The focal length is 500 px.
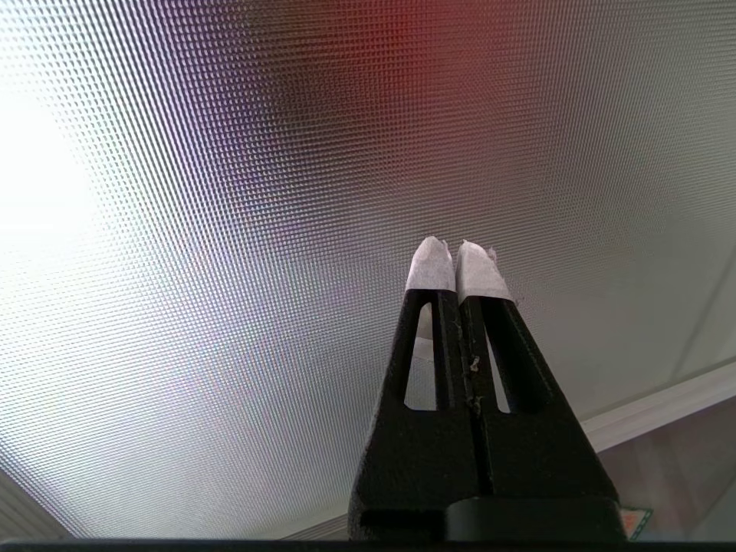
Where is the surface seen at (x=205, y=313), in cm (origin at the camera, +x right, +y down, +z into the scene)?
(-9.6, 2.2, 30.5)

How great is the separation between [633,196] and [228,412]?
0.314 metres

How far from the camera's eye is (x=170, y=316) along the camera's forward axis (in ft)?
0.991

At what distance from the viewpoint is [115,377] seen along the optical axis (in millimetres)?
324

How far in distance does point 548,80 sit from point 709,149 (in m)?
0.130

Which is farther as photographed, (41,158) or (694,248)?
(694,248)

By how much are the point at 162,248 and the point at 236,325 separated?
67 millimetres

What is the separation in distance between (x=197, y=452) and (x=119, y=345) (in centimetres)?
11.3

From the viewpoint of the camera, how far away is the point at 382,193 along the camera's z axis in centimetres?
27.8

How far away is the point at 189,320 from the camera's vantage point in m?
0.306

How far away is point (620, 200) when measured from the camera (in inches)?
12.25

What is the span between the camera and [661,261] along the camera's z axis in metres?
0.347

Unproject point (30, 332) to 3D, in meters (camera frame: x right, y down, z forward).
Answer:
(-0.186, 0.031, 0.291)

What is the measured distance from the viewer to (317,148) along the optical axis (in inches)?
10.05

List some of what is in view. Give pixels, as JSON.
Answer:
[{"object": "dotted glass panel", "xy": [225, 231]}]

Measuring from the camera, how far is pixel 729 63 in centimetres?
26.2
